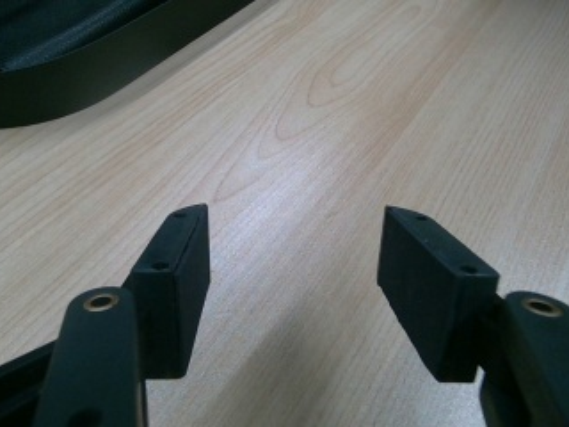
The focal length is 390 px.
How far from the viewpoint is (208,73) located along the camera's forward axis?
0.217m

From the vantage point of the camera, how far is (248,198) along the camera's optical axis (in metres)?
0.167

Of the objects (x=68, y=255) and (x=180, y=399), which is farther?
(x=68, y=255)

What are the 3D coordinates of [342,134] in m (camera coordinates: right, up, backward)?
(0.028, 0.038, -0.190)

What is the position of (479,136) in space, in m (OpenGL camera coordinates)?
(0.093, 0.037, -0.191)

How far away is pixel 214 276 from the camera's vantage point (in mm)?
145

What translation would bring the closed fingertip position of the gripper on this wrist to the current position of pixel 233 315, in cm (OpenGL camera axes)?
(-2.0, -2.9, -2.2)

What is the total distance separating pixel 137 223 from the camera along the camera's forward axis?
15.7cm

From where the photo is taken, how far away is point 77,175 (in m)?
0.171

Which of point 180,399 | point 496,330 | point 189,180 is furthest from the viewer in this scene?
point 189,180

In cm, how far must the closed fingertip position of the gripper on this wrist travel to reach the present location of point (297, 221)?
4.7

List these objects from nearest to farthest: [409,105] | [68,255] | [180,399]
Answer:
[180,399], [68,255], [409,105]

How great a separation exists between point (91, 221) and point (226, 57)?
0.127 metres

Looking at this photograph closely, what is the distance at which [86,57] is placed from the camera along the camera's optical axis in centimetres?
18.1

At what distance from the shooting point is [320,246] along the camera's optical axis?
0.154 meters

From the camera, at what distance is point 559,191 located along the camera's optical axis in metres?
0.172

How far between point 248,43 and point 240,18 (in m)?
0.029

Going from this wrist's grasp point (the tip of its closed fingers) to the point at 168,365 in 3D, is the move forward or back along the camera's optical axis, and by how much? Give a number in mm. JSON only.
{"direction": "back", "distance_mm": 38}

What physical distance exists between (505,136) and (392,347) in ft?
0.403

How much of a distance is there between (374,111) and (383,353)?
122 millimetres

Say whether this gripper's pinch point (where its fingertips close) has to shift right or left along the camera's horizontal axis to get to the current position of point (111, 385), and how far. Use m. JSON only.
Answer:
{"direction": "left", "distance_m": 0.024}

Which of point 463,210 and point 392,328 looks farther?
point 463,210

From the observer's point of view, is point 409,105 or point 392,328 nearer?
point 392,328

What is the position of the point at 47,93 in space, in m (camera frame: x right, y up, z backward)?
(-0.117, 0.059, -0.180)

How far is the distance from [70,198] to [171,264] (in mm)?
117

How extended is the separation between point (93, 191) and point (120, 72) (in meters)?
0.074

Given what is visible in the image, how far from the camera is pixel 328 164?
0.179 m
